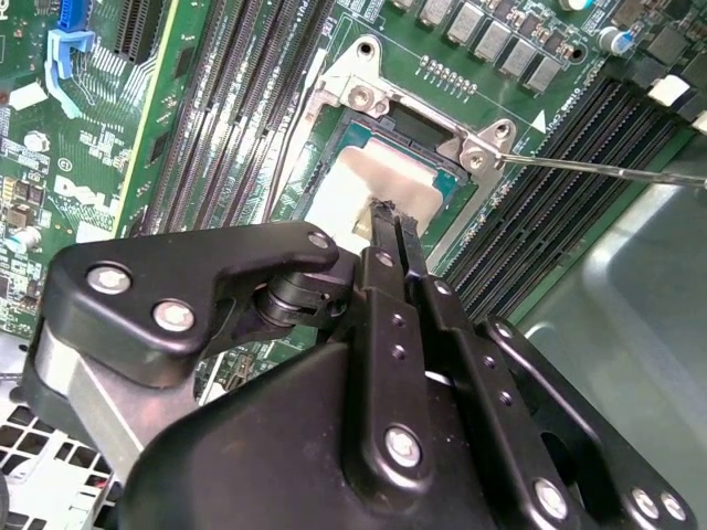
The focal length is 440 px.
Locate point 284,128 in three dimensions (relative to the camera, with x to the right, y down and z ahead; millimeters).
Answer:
(-24, -47, 155)

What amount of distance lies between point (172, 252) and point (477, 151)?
111mm

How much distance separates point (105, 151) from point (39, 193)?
3.4 centimetres

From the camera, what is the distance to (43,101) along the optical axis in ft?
0.498

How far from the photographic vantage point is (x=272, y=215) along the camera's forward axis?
171 millimetres

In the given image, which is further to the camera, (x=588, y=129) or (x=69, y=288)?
(x=588, y=129)

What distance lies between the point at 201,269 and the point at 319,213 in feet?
0.286

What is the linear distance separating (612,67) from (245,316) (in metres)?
0.138

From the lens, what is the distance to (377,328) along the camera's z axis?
88 mm

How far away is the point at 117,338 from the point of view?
6.5 cm

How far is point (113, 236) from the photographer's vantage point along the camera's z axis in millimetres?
144

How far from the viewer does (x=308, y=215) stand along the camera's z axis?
168 mm

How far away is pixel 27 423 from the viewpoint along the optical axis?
0.791ft

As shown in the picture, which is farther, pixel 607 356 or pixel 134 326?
pixel 607 356

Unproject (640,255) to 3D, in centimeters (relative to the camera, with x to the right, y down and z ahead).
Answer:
(11.0, -0.2, 16.6)

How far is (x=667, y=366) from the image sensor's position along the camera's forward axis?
0.137 m

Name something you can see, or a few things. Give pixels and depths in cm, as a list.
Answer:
- thin metal locking lever (604,170): 11.4 cm
- cpu (340,184): 16.0 cm
